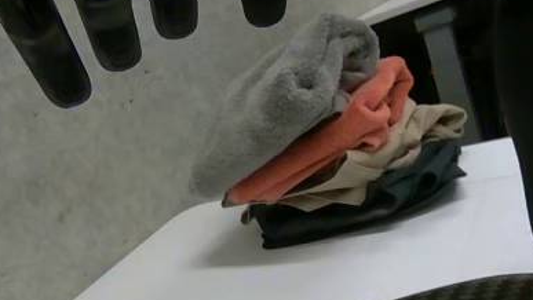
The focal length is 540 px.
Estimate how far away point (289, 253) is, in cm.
61.1
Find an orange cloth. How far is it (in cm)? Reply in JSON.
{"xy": [376, 105], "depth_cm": 53.8}
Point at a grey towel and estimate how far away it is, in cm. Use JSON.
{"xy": [299, 84], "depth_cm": 49.8}
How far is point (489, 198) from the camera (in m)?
0.552
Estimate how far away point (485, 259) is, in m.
0.455
